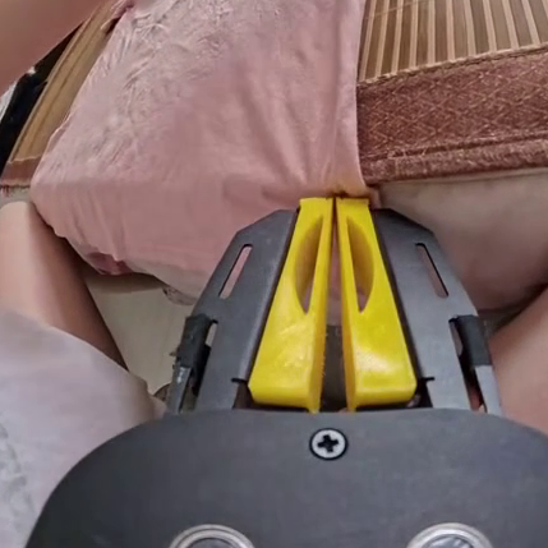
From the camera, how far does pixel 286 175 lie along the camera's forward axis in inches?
7.93

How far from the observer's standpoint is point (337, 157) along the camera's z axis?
0.174 meters

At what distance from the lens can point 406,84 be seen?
166 millimetres

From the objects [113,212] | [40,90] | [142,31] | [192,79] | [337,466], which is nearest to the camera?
[337,466]

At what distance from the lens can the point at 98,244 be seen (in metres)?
0.463

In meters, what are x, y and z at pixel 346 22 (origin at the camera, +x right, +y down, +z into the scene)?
(0.047, -0.173, 0.204)

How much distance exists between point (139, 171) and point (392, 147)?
260mm

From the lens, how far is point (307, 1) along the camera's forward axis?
0.245m

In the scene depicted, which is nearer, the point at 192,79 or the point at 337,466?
the point at 337,466

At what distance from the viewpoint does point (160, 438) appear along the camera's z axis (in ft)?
0.183

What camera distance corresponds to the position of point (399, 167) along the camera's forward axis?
0.160 m

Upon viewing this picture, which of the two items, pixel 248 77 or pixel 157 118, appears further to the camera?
pixel 157 118

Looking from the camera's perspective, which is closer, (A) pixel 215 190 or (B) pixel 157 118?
(A) pixel 215 190

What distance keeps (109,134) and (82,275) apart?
0.325 meters

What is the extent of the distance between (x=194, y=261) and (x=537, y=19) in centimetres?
31.3

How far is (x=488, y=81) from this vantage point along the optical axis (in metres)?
0.134

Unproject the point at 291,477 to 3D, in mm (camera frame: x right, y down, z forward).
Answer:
(1, 29, 50)

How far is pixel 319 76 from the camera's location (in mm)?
209

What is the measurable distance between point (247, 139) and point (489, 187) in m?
0.168

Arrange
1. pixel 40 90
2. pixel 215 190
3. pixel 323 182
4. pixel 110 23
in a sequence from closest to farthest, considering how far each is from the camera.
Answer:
pixel 323 182 < pixel 215 190 < pixel 110 23 < pixel 40 90

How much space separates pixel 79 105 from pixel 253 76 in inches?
18.34

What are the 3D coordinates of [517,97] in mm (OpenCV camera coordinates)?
(111, -74, 123)

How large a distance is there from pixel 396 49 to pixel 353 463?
0.699 feet
